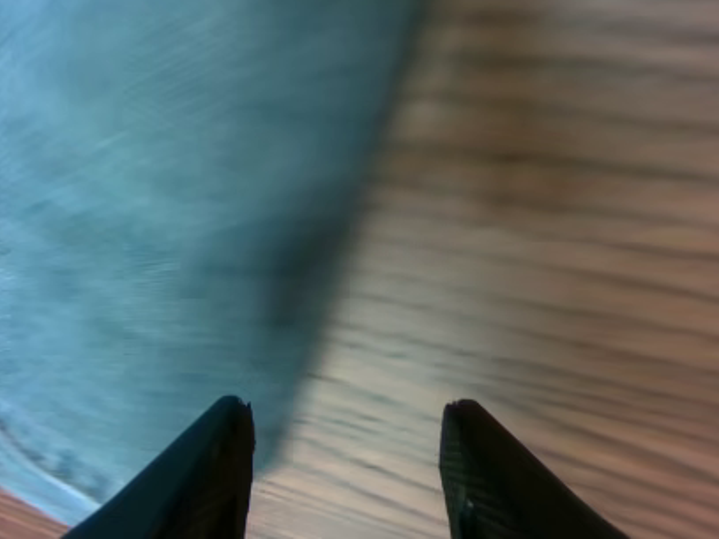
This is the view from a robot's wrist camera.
To reach the denim located at (92,76), how far do I go left or right, up or down, forward or back, in centimeters? Just the number. Positive means right and up and forward. -5.8, +4.6, +6.1
